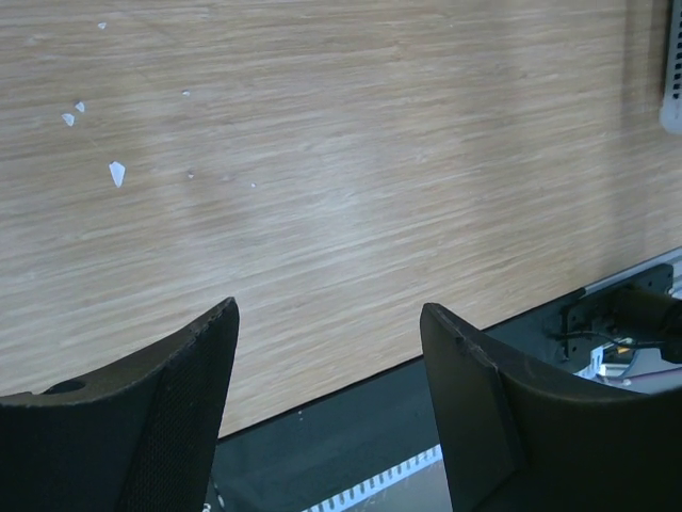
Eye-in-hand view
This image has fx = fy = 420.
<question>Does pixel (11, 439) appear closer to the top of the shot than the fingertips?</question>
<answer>No.</answer>
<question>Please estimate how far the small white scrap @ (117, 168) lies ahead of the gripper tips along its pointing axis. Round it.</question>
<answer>Depth-wise, along the approach, the small white scrap @ (117, 168) lies in front of the fingers by 14 cm.</answer>
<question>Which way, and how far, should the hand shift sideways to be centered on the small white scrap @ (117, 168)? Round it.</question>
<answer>The left-right offset of the small white scrap @ (117, 168) with respect to the end effector is 14 cm left.</answer>
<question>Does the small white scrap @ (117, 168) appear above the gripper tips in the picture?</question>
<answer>Yes.</answer>
